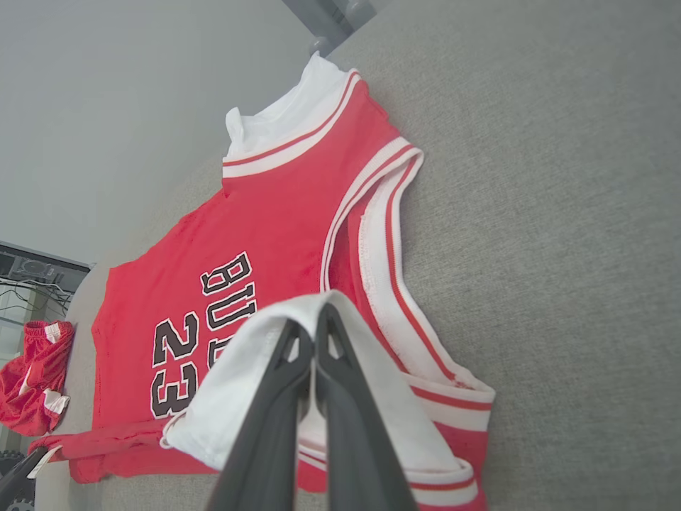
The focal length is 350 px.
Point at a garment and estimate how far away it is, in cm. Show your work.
Position in the image: (27, 387)
Endpoints: (26, 435), (36, 321)
Apparent span = √((36 - 26)² + (435 - 321)²) = 114 px
Actual span ≈ 16.9 cm
Depth = focal length · actual span / apparent span = 350 · 16.9 / 114 = 51.9 cm
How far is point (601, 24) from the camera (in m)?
0.155
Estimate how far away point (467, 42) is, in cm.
20.5
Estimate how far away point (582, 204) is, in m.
0.139
